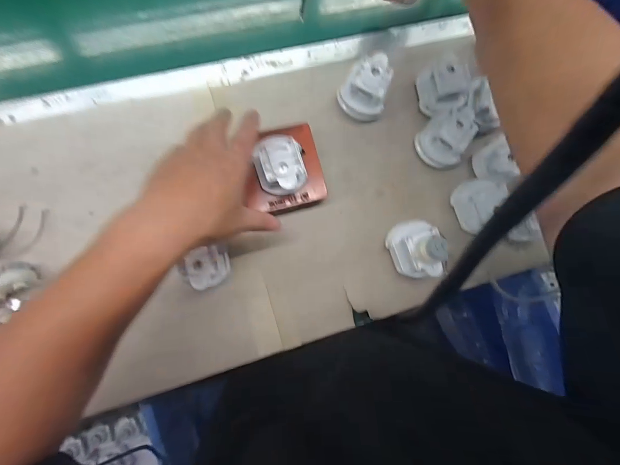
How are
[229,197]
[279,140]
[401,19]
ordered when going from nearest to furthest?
[229,197]
[279,140]
[401,19]

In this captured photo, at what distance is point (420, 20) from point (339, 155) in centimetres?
25.6

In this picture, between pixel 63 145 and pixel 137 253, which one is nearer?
pixel 137 253

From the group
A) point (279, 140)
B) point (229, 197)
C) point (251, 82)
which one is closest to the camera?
point (229, 197)

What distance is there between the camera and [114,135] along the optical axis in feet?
1.234

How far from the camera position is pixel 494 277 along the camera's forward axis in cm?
40.4

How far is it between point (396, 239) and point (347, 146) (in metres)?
0.146

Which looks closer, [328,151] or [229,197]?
[229,197]

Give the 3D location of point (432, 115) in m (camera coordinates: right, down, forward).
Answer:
(0.169, -0.160, 0.414)

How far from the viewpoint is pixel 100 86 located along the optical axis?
0.384 m

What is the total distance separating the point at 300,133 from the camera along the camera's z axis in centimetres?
37.4

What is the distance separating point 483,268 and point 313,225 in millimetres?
237

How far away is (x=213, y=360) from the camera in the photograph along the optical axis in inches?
13.26

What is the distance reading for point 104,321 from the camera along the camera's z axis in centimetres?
19.8

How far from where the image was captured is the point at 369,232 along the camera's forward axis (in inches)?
15.92

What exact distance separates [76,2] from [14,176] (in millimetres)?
688

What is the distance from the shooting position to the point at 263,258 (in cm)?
38.2

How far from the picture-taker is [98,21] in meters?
0.809

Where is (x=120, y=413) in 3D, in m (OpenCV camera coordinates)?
(-0.477, 0.456, 0.750)

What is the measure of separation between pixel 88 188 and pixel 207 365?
258mm

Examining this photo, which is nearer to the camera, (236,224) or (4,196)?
(236,224)

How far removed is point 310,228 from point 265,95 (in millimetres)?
194

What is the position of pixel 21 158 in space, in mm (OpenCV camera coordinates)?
(-346, -89, 358)
